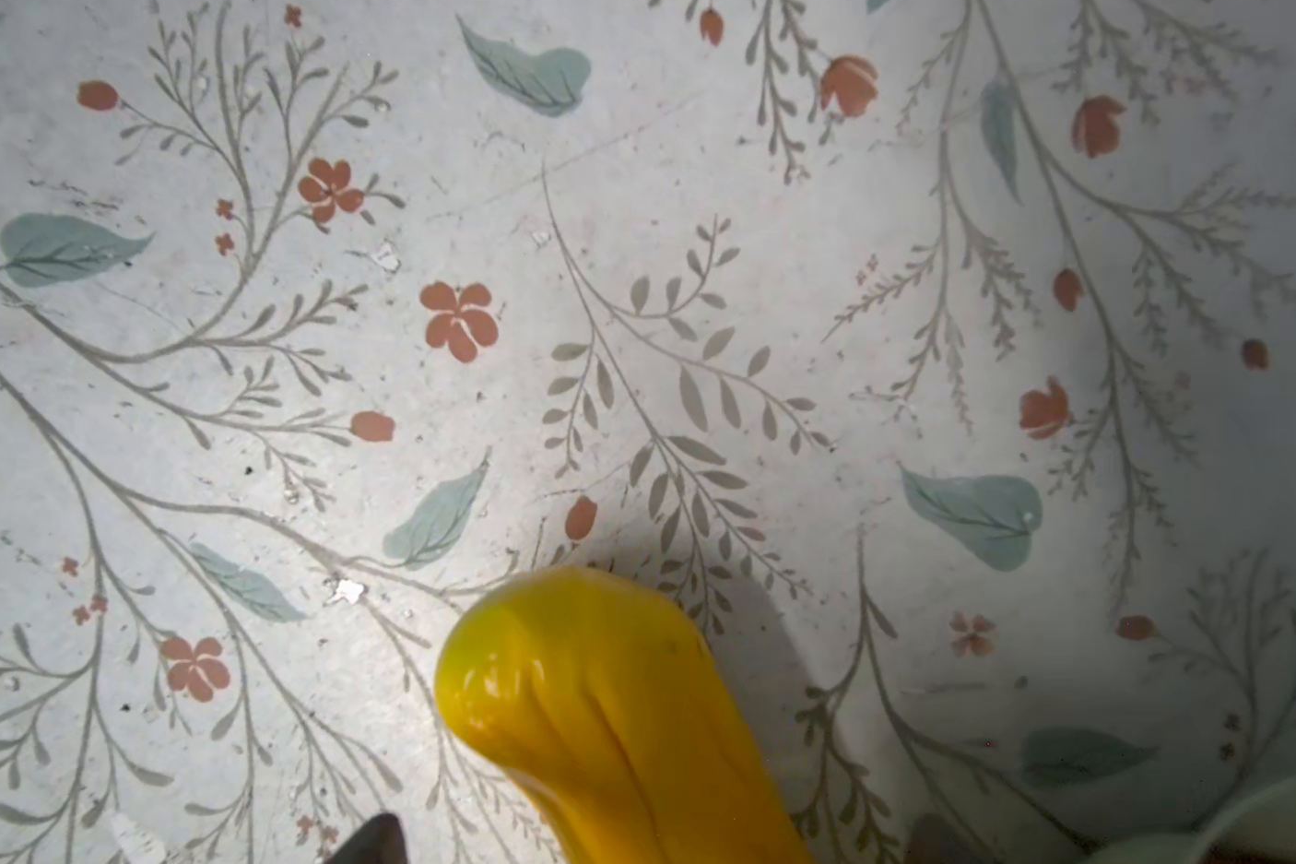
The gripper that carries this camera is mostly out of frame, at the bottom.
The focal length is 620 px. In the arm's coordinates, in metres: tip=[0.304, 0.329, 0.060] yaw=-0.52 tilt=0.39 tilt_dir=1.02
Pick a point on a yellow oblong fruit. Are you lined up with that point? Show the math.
Yellow oblong fruit: pixel (582, 692)
Going straight down, the gripper lands at: (651, 811)
Error right in the image ≈ -0.011 m
Error up in the image ≈ 0.020 m
Image right, in the arm's axes = (cos(yaw), sin(yaw)) = (cos(-0.52), sin(-0.52)) = (0.868, -0.497)
Image up, in the arm's axes = (-sin(yaw), cos(yaw)) = (0.497, 0.868)
Move = error right × image right + error up × image up = -0.011 × (0.868, -0.497) + 0.020 × (0.497, 0.868) = (0.000, 0.023) m
Target = tip + move = (0.304, 0.329) + (0.000, 0.023) = (0.304, 0.352) m
Distance to move = √(0.000² + 0.023²) = 0.023 m
Lined up (within 0.02 m)? 0.023 ≥ 0.02, so no
